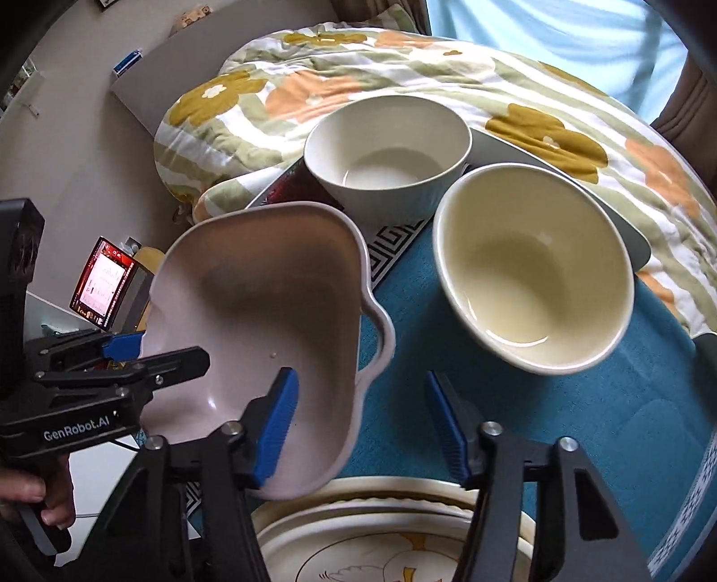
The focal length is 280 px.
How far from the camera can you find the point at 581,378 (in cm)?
12.7

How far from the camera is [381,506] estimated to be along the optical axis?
9.9cm

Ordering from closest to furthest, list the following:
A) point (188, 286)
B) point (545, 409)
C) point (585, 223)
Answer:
point (585, 223), point (545, 409), point (188, 286)

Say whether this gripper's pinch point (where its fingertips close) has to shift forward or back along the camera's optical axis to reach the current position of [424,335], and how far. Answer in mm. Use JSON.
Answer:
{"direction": "forward", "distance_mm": 29}

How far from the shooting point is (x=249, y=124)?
0.526 meters

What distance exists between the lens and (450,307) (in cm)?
16.0

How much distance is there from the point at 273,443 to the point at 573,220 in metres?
0.179

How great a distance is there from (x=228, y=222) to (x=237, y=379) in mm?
94

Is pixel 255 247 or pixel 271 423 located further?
pixel 255 247

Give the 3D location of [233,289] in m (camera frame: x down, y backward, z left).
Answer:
(-0.011, -0.167, 0.082)

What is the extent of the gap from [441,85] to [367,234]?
61.1 cm

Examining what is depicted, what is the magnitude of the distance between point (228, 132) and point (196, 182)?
16.8cm

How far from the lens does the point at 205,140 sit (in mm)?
515

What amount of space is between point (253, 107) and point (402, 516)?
80.5 cm

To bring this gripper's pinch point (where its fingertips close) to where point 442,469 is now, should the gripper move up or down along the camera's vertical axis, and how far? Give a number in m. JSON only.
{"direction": "down", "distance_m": 0.057}

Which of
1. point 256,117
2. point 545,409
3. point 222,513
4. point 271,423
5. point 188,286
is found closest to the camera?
point 222,513

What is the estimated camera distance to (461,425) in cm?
7.9

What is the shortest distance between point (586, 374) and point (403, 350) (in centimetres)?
12.4

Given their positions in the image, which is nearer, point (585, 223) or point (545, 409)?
point (585, 223)

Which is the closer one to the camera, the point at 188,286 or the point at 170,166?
the point at 188,286

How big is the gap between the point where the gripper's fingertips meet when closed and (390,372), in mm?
32

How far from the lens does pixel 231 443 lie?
71mm

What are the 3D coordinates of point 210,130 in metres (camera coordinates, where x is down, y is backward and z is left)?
(-0.437, -0.506, 0.367)

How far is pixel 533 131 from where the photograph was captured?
1.300 ft

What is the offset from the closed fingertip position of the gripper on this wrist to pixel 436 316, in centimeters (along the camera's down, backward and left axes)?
(-3.1, -3.1, -4.5)

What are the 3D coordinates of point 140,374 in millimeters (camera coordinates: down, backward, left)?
(26, -78, 83)

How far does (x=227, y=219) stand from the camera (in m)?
0.139
